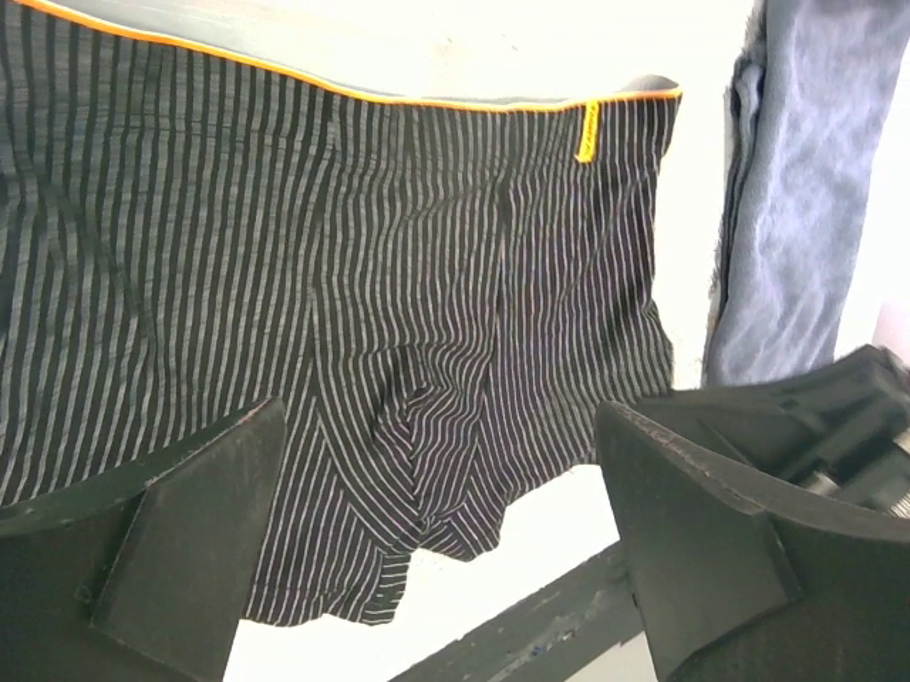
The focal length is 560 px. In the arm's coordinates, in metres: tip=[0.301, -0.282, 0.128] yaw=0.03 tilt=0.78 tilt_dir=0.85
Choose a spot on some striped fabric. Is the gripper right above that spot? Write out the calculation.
Striped fabric: at (229, 233)
Spot straight below the gripper: (301, 319)
Error right in the image ≈ -0.024 m
Error up in the image ≈ 0.037 m
Image right, in the arm's axes = (cos(yaw), sin(yaw)) = (cos(0.03), sin(0.03)) = (1.000, 0.030)
Image up, in the arm's axes = (-sin(yaw), cos(yaw)) = (-0.030, 1.000)
Move = error right · image right + error up · image up = -0.024 · (1.000, 0.030) + 0.037 · (-0.030, 1.000) = (-0.025, 0.036) m
Target = tip + move = (0.301, -0.282) + (-0.025, 0.036) = (0.276, -0.246) m
Distance to move = √((-0.025)² + 0.036²) = 0.044 m
Lined up (within 0.02 m)? 0.044 ≥ 0.02, so no
